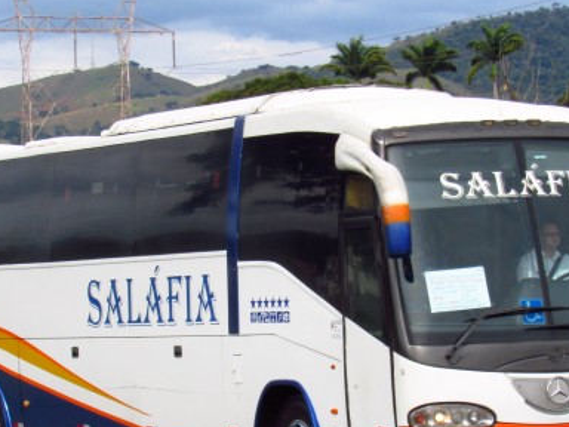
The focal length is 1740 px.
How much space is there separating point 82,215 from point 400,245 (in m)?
6.22

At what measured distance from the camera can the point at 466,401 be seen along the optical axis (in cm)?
1239

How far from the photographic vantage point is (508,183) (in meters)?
13.1

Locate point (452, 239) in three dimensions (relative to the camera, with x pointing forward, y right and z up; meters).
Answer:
(12.81, 1.24, -0.19)

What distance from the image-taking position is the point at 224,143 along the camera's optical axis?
15.3 meters

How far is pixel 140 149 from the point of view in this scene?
16.8 metres

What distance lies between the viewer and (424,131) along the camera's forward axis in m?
13.2

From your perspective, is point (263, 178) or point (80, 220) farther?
point (80, 220)

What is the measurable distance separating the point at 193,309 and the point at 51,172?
3.51m

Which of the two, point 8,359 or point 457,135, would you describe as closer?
point 457,135

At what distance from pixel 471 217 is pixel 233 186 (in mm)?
2828

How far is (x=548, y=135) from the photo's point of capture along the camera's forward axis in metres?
13.5

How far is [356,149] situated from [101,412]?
17.9ft

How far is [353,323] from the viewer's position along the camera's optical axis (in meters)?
13.2

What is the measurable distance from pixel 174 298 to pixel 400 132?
3575 mm

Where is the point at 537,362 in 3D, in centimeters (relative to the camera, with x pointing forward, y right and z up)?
(1254, 182, -107)

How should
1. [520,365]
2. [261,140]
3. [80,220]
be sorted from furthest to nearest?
[80,220]
[261,140]
[520,365]

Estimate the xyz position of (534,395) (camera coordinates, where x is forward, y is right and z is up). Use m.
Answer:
(12.53, 1.80, -1.31)

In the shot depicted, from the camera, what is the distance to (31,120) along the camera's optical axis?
259ft

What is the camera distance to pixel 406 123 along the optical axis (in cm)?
1323

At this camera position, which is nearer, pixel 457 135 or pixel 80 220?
pixel 457 135

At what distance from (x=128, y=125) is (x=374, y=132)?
4690 mm

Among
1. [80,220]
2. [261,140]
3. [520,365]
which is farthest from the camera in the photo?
[80,220]
